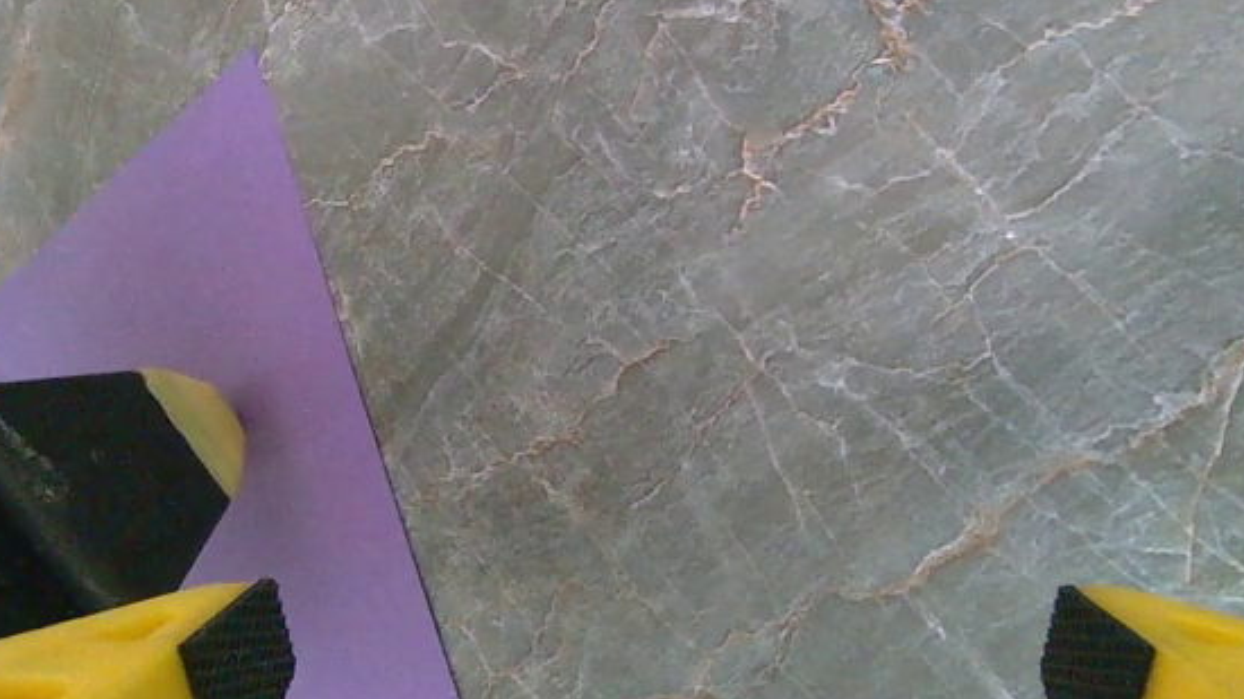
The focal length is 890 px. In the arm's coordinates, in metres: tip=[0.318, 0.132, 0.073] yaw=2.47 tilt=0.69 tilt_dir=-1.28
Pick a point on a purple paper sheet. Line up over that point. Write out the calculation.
Purple paper sheet: pixel (186, 270)
Where the gripper would land: (871, 491)
Offset right in the image ≈ -0.192 m
Offset up in the image ≈ 0.030 m
Image right, in the arm's axes = (cos(yaw), sin(yaw)) = (cos(2.47), sin(2.47)) = (-0.783, 0.622)
Image up, in the arm's axes = (-sin(yaw), cos(yaw)) = (-0.622, -0.783)
Move = offset right * image right + offset up * image up = -0.192 * (-0.783, 0.622) + 0.030 * (-0.622, -0.783) = (0.132, -0.143) m
Target = tip + move = (0.318, 0.132) + (0.132, -0.143) = (0.450, -0.011) m
Length of the move = sqrt(0.132^2 + (-0.143)^2) = 0.195 m
Lined up to begin with (within 0.02 m)? 0.195 >= 0.02, so no
